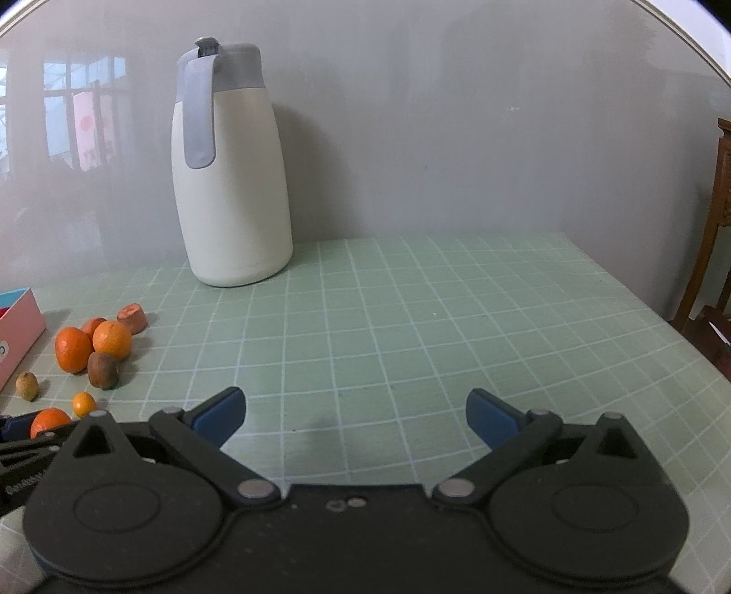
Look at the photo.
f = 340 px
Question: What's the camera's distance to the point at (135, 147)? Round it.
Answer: 14 inches.

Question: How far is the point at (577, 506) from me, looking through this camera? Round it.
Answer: Roughly 2 inches from the viewpoint.

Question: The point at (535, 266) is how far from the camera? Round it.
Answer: That's 15 inches.

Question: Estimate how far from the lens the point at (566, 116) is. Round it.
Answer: Around 16 inches.

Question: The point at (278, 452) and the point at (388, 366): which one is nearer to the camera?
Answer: Pretty sure it's the point at (278, 452).

